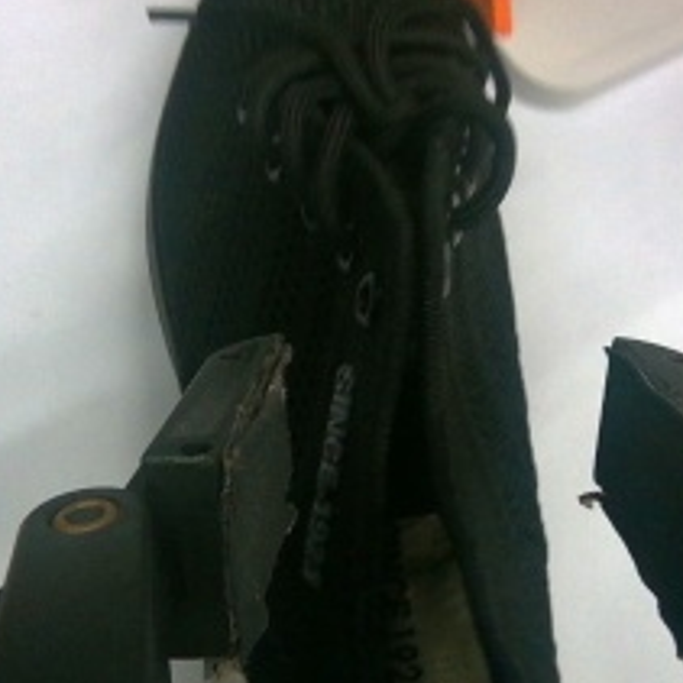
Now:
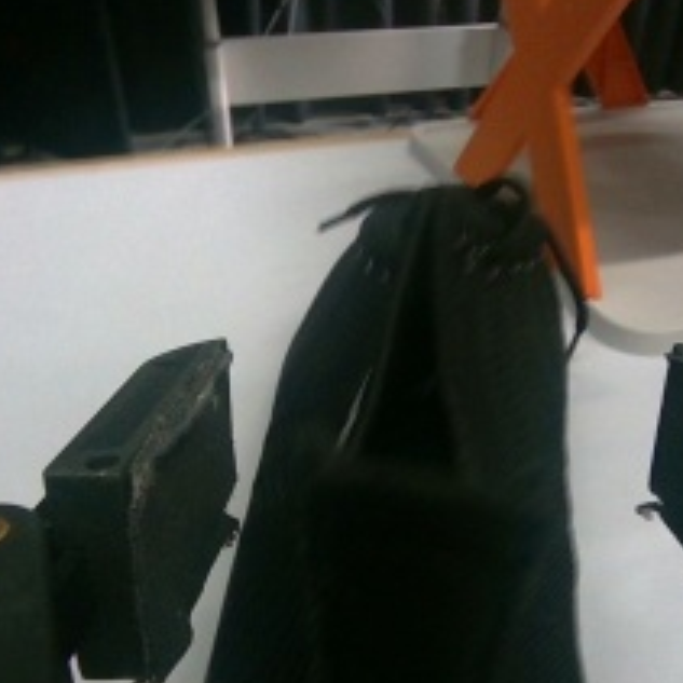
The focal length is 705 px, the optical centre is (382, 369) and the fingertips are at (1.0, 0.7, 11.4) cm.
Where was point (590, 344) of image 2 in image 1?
[515, 106]
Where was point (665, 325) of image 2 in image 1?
[576, 76]
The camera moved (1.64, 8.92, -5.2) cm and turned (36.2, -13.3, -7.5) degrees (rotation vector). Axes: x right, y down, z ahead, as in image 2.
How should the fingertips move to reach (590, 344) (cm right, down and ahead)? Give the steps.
Match in image 1: (515, 106)
Lens distortion: small
With the camera's turn undone = (515, 106) rotated by (-36.2, 13.3, 7.5) degrees = (701, 599)
Parallax in y = 599 - 344 = 255 px
Pixels from centre = 599 - 369 = 230 px
Depth = (focal length * move down - pixels from centre * move ahead) / parallax = (705 * 8.92 - 230 * (-5.2)) / 255 = (6288.6 - (-1196)) / 255 = 7484.6 / 255 = 29.4 cm
Right of the camera = (x - centre x) * depth / focal length = (590 - 382) * 29.4 / 705 = 8.7 cm
Down from the camera = (y - centre y) * depth / focal length = (344 - 369) * 29.4 / 705 = -1.0 cm
From the fingertips = (right, down, depth) - fingertips = (8.7, -1.0, 29.4) - (1.0, 0.7, 11.4) = (7.7, -1.7, 18.0) cm
Between the fingers? no
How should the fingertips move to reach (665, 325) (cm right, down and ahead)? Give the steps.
Match in image 1: (576, 76)
Lens distortion: small
With the camera's turn undone = (576, 76) rotated by (-36.2, 13.3, 7.5) degrees = (768, 577)
Parallax in y = 577 - 325 = 252 px
Pixels from centre = 577 - 369 = 208 px
Depth = (focal length * move down - pixels from centre * move ahead) / parallax = (705 * 8.92 - 208 * (-5.2)) / 252 = (6288.6 - (-1081.6)) / 252 = 7370.2 / 252 = 29.2 cm
Right of the camera = (x - centre x) * depth / focal length = (665 - 382) * 29.2 / 705 = 11.7 cm
Down from the camera = (y - centre y) * depth / focal length = (325 - 369) * 29.2 / 705 = -1.8 cm
From the fingertips = (right, down, depth) - fingertips = (11.7, -1.8, 29.2) - (1.0, 0.7, 11.4) = (10.7, -2.5, 17.8) cm
Between the fingers? no
